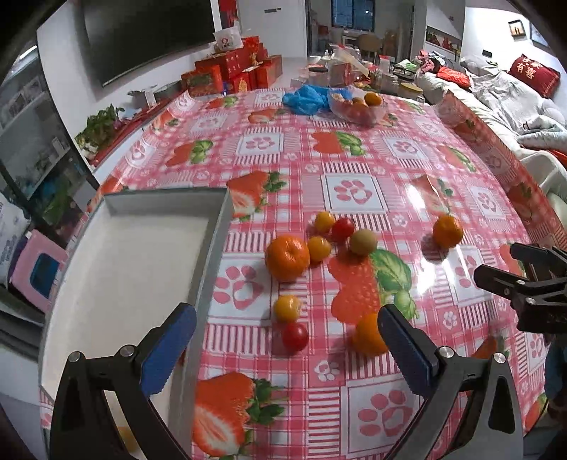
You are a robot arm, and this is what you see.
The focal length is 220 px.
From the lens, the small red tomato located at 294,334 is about 15.5 cm away.
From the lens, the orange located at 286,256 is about 17.8 cm away.
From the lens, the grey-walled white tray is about 22.0 cm away.
